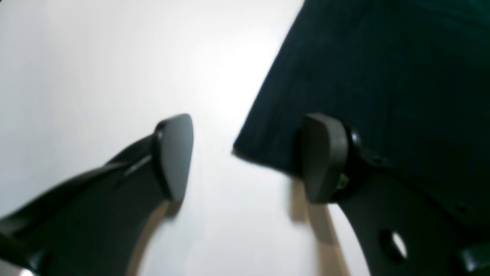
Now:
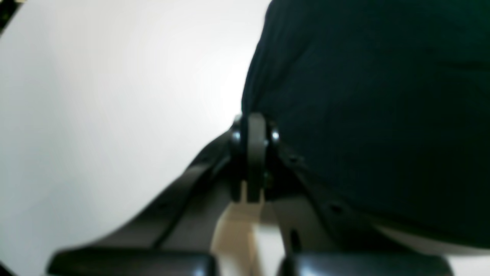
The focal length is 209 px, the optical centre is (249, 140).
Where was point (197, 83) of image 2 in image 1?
[221, 69]
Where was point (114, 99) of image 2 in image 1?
[111, 80]
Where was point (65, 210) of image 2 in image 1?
hidden
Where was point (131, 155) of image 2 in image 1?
hidden
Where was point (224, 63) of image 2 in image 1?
[258, 45]
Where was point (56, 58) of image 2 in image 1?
[42, 21]
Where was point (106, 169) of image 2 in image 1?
hidden
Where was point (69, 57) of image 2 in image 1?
[59, 21]
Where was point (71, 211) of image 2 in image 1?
hidden
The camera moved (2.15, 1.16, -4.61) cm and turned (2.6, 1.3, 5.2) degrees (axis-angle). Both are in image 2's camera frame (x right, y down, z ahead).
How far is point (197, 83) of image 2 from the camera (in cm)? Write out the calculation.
Same point in image 1: (221, 69)
Lens distortion: small
With the camera's turn undone = (221, 69) rotated by (-2.6, -1.3, -5.2) degrees = (211, 82)
Shift in x = 211 - 197 = 14 px
Pixels from centre = 211 - 249 = -38 px
Depth = (focal length * move right - pixels from centre * move ahead) / shift = (209 * 2.15 - (-38) * (-4.61)) / 14 = (449.35 - 175.18) / 14 = 274.17 / 14 = 19.6 cm
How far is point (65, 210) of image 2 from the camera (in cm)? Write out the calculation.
Same point in image 1: hidden, so can't triangulate
Depth by eye ~ 16.6 cm
